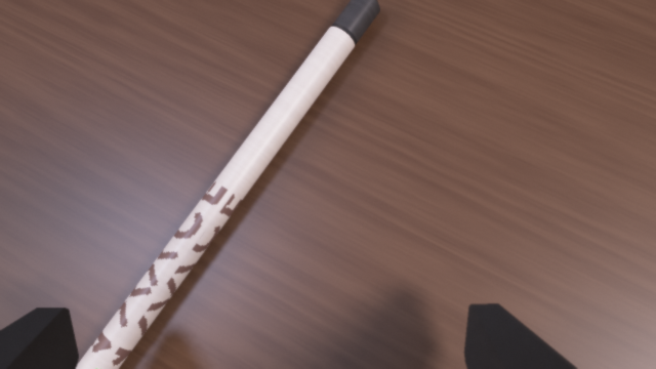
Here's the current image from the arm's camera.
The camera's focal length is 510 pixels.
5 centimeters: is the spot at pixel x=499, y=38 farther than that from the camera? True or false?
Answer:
true
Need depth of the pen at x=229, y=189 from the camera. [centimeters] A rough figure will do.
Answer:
Around 11 centimeters.
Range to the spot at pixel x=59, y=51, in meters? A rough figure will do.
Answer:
The spot at pixel x=59, y=51 sits about 0.13 meters away.
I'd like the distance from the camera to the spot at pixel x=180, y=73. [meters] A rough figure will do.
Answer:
Its depth is about 0.12 meters.
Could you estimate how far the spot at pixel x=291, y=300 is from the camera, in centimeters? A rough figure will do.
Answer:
Maybe 11 centimeters.
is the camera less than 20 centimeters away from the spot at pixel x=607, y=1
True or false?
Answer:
true
